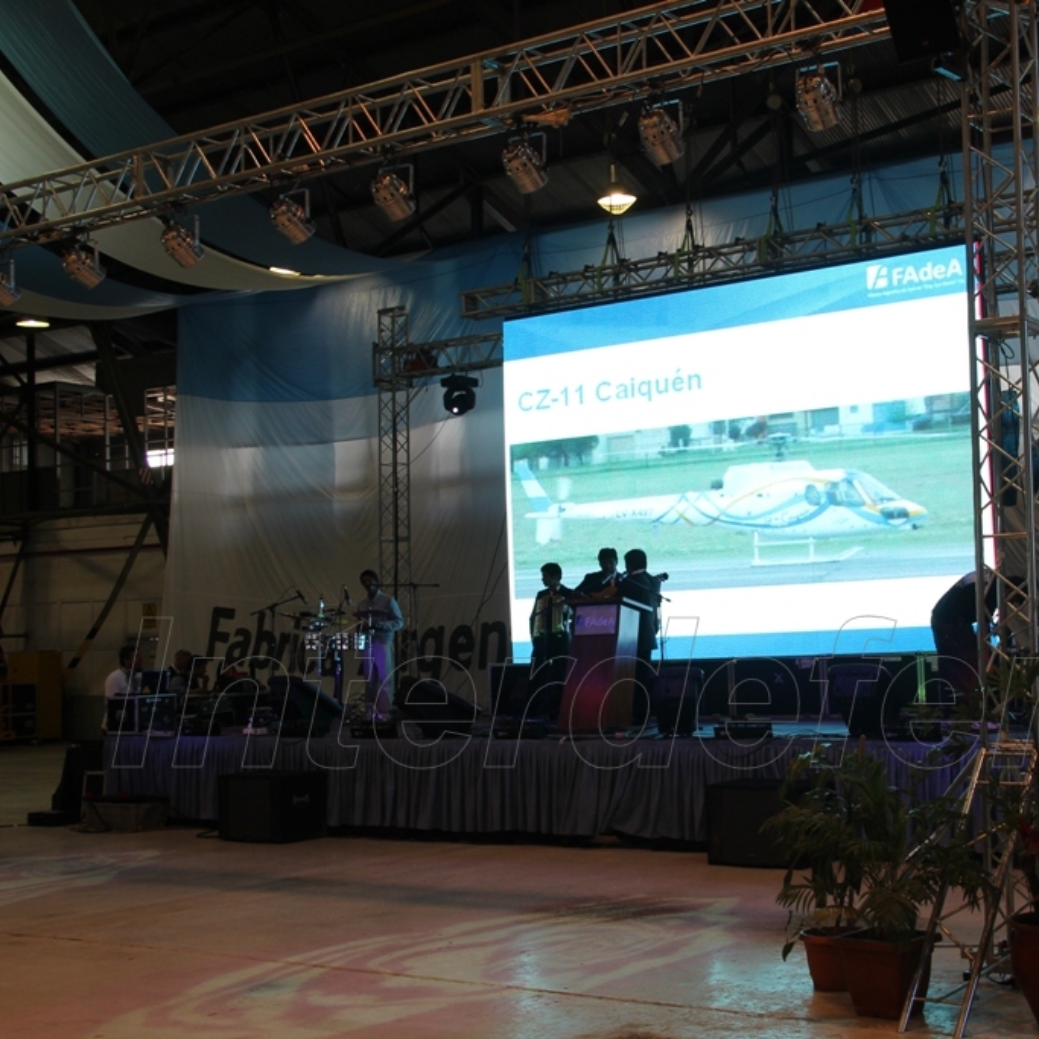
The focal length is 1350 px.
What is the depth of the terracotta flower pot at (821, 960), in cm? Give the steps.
Opposite edges: (817, 927), (828, 993)
Physical span ≈ 22.2 cm
Span in the image = √((828 − 817)² + (993 − 927)²) = 67 px
Depth = focal length × physical span ÷ span in the image = 1350 × 22.2 ÷ 67 = 447.3 cm
